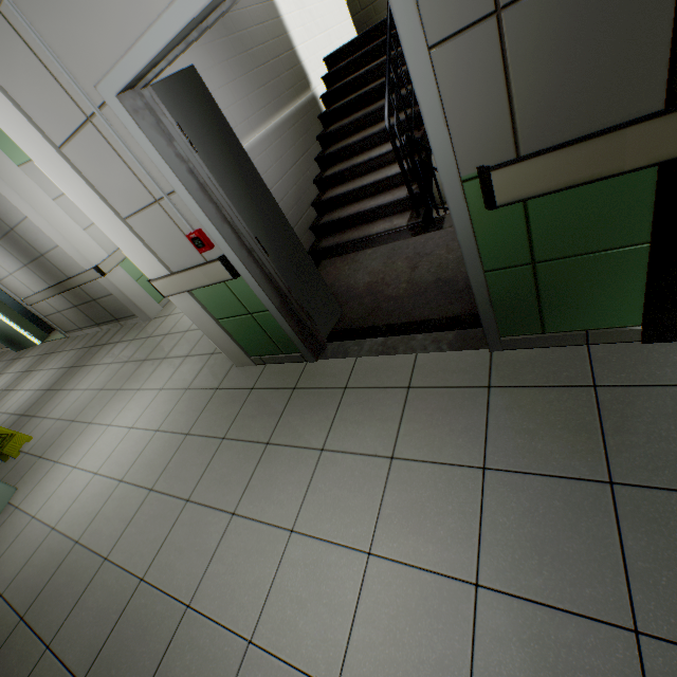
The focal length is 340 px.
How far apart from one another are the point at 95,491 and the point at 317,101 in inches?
214

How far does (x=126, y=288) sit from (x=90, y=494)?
3540 mm

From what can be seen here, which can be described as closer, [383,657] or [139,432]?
[383,657]

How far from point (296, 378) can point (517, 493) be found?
1.82 meters

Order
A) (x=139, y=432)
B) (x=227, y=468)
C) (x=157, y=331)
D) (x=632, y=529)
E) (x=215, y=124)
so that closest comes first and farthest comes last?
(x=632, y=529) < (x=215, y=124) < (x=227, y=468) < (x=139, y=432) < (x=157, y=331)

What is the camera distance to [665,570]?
1.19 metres

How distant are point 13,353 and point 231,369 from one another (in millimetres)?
10077

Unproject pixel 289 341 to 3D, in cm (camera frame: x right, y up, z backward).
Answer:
(-42, -2, -287)

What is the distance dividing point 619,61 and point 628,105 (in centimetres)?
14

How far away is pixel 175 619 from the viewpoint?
6.20 feet

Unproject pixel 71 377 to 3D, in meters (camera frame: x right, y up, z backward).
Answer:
(-4.51, -0.65, -5.71)

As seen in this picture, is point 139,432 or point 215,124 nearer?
point 215,124

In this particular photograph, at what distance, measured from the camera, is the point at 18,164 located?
4.56m

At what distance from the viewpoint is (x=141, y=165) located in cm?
198

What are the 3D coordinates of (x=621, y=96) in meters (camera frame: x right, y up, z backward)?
(0.95, 0.81, -1.14)

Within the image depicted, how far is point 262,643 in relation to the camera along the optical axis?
63.2 inches

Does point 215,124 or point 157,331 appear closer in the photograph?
point 215,124

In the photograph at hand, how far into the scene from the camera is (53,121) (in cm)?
197

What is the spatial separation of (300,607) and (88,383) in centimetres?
506

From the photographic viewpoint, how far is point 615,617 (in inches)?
45.9

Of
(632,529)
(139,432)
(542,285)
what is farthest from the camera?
(139,432)

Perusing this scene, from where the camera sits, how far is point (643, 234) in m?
1.42

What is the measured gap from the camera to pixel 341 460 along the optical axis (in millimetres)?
2115
